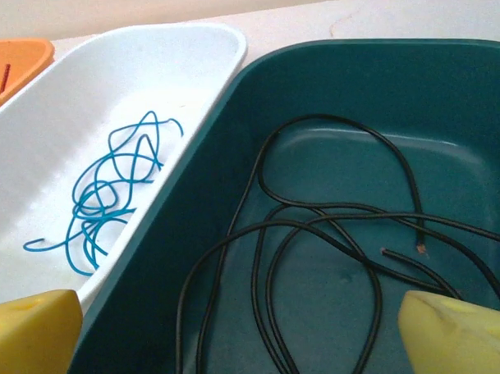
For the TCP to reach the orange tray near (6, 63), what translation is needed in the TCP frame?
Options: left by 24.8 centimeters, up by 4.3 centimeters and forward by 29.3 centimeters | right by 24.8 centimeters, down by 4.3 centimeters and forward by 29.3 centimeters | right by 24.8 centimeters, up by 4.3 centimeters and forward by 29.3 centimeters | left by 24.8 centimeters, down by 4.3 centimeters and forward by 29.3 centimeters
left by 24.8 centimeters, up by 4.3 centimeters and forward by 29.3 centimeters
For the TCP to reach the white tray near (172, 70), what translation is needed in the TCP frame?
Options: left by 5.9 centimeters, up by 4.2 centimeters and forward by 23.1 centimeters | right by 5.9 centimeters, down by 4.2 centimeters and forward by 23.1 centimeters | left by 5.9 centimeters, down by 4.2 centimeters and forward by 23.1 centimeters | right by 5.9 centimeters, up by 4.2 centimeters and forward by 23.1 centimeters
left by 5.9 centimeters, up by 4.2 centimeters and forward by 23.1 centimeters
For the TCP to reach the teal tray near (428, 93), what translation is needed in the TCP frame?
Options: right by 11.2 centimeters, up by 3.9 centimeters and forward by 12.8 centimeters | left by 11.2 centimeters, down by 3.9 centimeters and forward by 12.8 centimeters | right by 11.2 centimeters, down by 3.9 centimeters and forward by 12.8 centimeters | left by 11.2 centimeters, up by 3.9 centimeters and forward by 12.8 centimeters
right by 11.2 centimeters, up by 3.9 centimeters and forward by 12.8 centimeters
